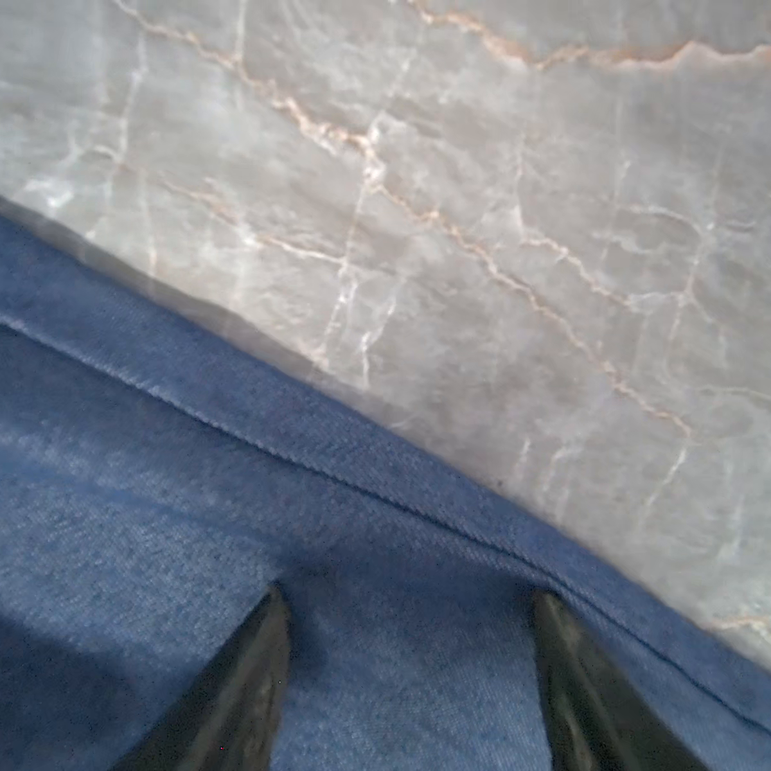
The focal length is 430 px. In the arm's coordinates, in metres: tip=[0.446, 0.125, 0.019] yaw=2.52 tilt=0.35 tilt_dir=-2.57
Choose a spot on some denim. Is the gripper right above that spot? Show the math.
Denim: pixel (63, 480)
Where the gripper would land: (401, 618)
Offset right in the picture ≈ -0.066 m
Offset up in the picture ≈ 0.032 m
Picture right, in the arm's axes = (cos(yaw), sin(yaw)) = (cos(2.52), sin(2.52)) = (-0.813, 0.582)
Picture up, in the arm's axes = (-sin(yaw), cos(yaw)) = (-0.582, -0.813)
Move = offset right × picture right + offset up × picture up = -0.066 × (-0.813, 0.582) + 0.032 × (-0.582, -0.813) = (0.035, -0.064) m
Target = tip + move = (0.446, 0.125) + (0.035, -0.064) = (0.481, 0.061) m
Distance to move = √(0.035² + (-0.064)²) = 0.073 m
Lined up (within 0.02 m)? 0.073 ≥ 0.02, so no
